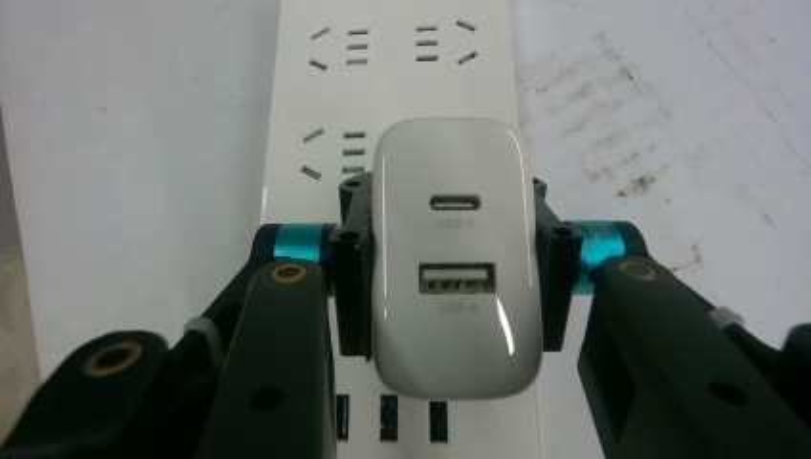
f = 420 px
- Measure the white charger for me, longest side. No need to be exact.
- approximately 6 cm
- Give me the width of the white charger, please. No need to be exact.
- approximately 3 cm
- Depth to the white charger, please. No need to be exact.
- approximately 9 cm
